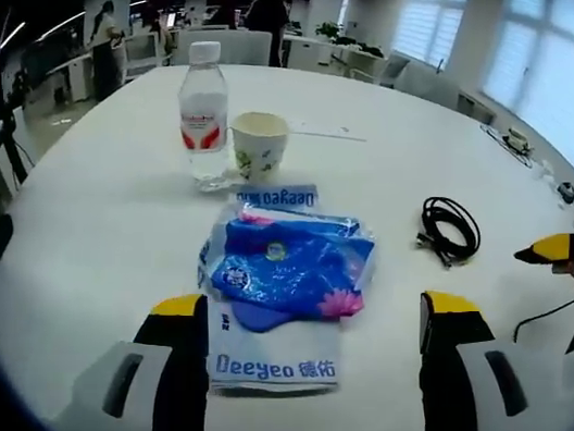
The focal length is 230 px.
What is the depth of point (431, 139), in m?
0.579
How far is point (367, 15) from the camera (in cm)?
419.3
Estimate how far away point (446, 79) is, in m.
1.273
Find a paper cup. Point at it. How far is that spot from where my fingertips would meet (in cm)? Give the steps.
Where the fingertips would meet: pixel (309, 284), depth ≈ 12.4 cm
Paper cup: pixel (260, 157), depth ≈ 25.7 cm
Forward = object depth - fingertip depth = 25.7 - 12.4 = 13.3 cm
Right of the fingertips ≈ -5.9 cm
Down from the fingertips ≈ -9.4 cm
Straight-line distance = sqrt(forward^2 + right^2 + down^2) = sqrt(13.3^2 + (-5.9)^2 + (-9.4)^2) = 17.3 cm
